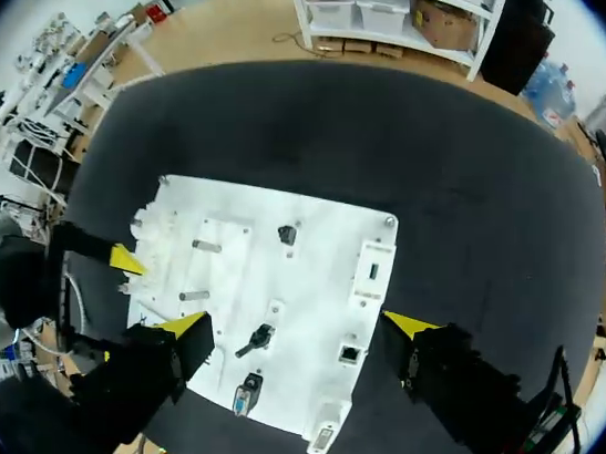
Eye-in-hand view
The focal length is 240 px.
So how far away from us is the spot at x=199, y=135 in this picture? Close to 28.7 cm.
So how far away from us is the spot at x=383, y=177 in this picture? Close to 22.8 cm.
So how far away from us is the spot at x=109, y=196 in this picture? Close to 30.6 cm.
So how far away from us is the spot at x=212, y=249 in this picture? Close to 21.6 cm.
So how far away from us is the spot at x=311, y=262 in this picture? Close to 21.7 cm.
